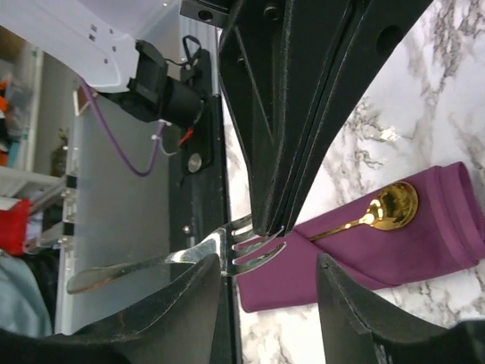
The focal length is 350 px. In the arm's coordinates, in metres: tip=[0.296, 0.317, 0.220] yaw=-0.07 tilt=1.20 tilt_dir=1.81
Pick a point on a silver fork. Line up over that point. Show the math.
Silver fork: at (222, 243)
Going straight down, the gripper lands at: (411, 275)
Offset right in the picture ≈ -0.025 m
Offset up in the picture ≈ 0.010 m
Picture right, in the arm's axes = (cos(yaw), sin(yaw)) = (cos(-0.07), sin(-0.07)) = (0.998, -0.070)
Picture up, in the arm's axes = (-sin(yaw), cos(yaw)) = (0.070, 0.998)
Move = offset right × picture right + offset up × picture up = -0.025 × (0.998, -0.070) + 0.010 × (0.070, 0.998) = (-0.024, 0.012) m
Goal = tip + move = (0.296, 0.317) + (-0.024, 0.012) = (0.272, 0.329) m
Length of the move = √((-0.024)² + 0.012²) = 0.027 m
Lined up to begin with (within 0.02 m)? 0.027 ≥ 0.02, so no
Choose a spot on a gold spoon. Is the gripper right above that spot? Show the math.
Gold spoon: at (392, 209)
Going straight down, the gripper lands at: (411, 275)
Offset right in the picture ≈ -0.007 m
Offset up in the picture ≈ 0.056 m
Picture right, in the arm's axes = (cos(yaw), sin(yaw)) = (cos(-0.07), sin(-0.07)) = (0.998, -0.070)
Picture up, in the arm's axes = (-sin(yaw), cos(yaw)) = (0.070, 0.998)
Move = offset right × picture right + offset up × picture up = -0.007 × (0.998, -0.070) + 0.056 × (0.070, 0.998) = (-0.003, 0.056) m
Goal = tip + move = (0.296, 0.317) + (-0.003, 0.056) = (0.293, 0.373) m
Length of the move = √((-0.003)² + 0.056²) = 0.056 m
Lined up (within 0.02 m)? 0.056 ≥ 0.02, so no
